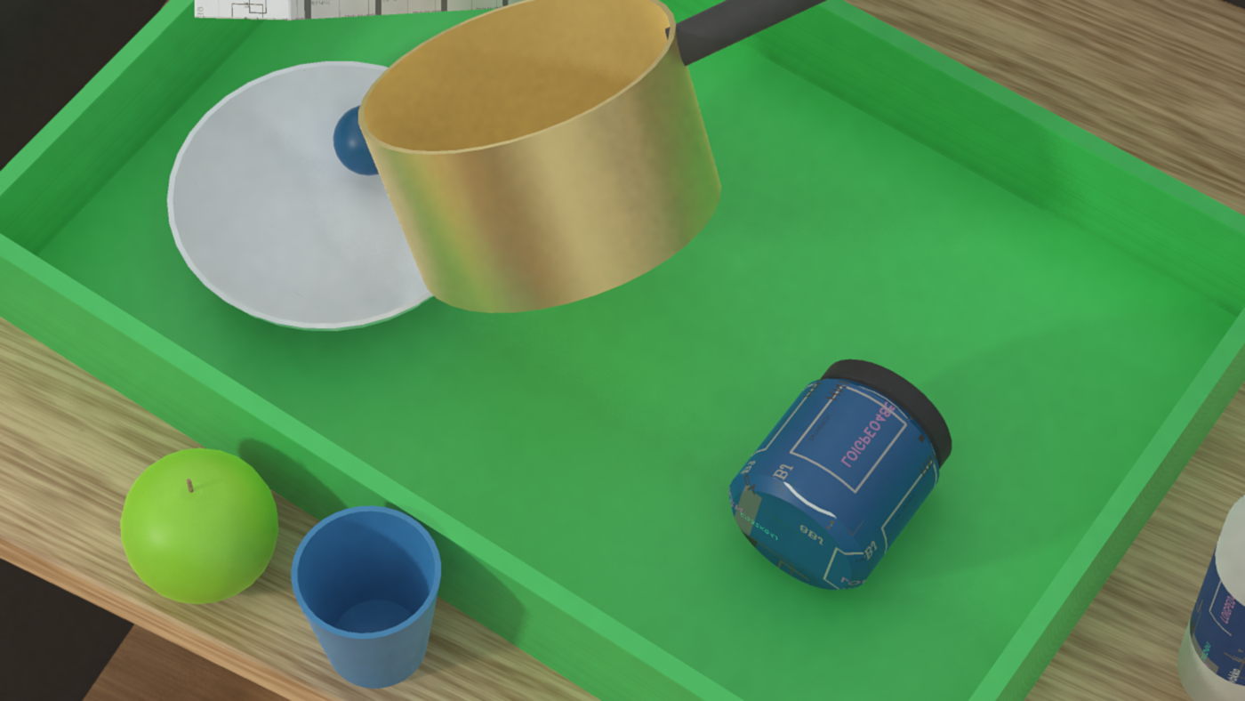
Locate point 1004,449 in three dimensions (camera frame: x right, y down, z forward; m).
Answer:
(0.204, 0.053, 1.602)

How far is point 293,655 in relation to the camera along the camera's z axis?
1.540 m

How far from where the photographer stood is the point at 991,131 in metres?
1.660

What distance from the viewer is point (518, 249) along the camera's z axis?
4.885 feet

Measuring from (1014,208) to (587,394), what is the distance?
269 millimetres

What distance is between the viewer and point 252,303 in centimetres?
162.3

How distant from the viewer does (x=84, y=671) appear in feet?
7.511

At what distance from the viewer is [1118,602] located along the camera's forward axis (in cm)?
155.7

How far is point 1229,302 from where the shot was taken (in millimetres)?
1642

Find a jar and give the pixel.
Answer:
(841,474)

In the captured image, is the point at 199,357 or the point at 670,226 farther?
the point at 199,357

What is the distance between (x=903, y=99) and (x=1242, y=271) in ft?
0.704

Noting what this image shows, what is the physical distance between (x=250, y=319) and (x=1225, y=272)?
533mm

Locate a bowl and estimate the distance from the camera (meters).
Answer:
(291, 206), 1.680 meters

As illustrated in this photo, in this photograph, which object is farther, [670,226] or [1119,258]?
[1119,258]

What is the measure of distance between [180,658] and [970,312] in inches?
35.58

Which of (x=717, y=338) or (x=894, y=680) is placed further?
(x=717, y=338)

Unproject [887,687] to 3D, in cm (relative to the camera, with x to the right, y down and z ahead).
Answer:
(13.5, 17.2, 152.8)

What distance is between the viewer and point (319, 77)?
1686 mm
